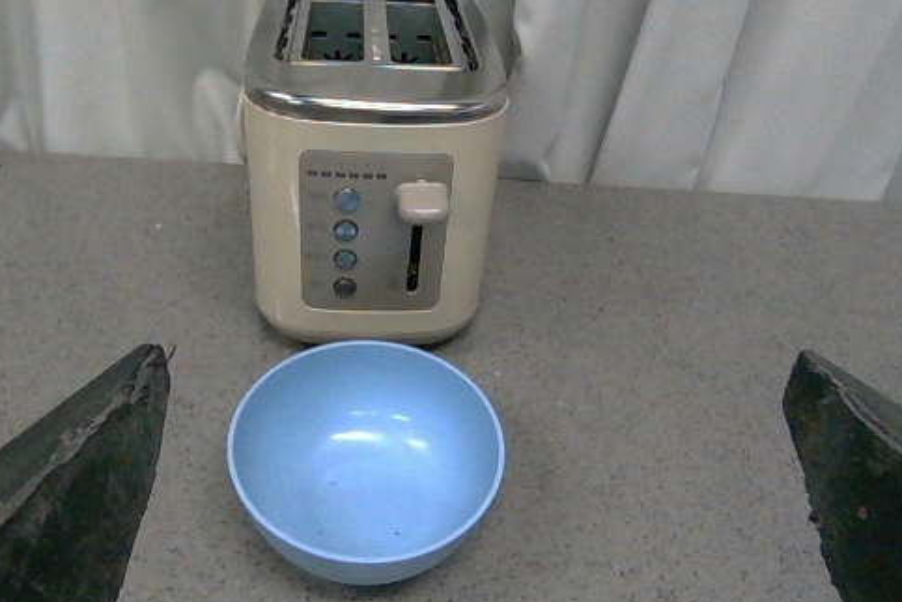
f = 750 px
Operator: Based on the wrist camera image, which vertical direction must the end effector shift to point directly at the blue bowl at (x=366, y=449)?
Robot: Down.
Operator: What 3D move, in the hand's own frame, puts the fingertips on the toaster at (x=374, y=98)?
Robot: Left: 2.3 centimetres, then down: 6.7 centimetres, then forward: 29.7 centimetres.
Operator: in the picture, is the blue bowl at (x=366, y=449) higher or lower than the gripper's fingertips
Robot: Lower.
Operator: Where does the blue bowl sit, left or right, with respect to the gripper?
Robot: Left.
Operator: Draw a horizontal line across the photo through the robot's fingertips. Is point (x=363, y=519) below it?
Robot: Yes.
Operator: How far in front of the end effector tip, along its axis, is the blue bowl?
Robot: 22.7 centimetres.
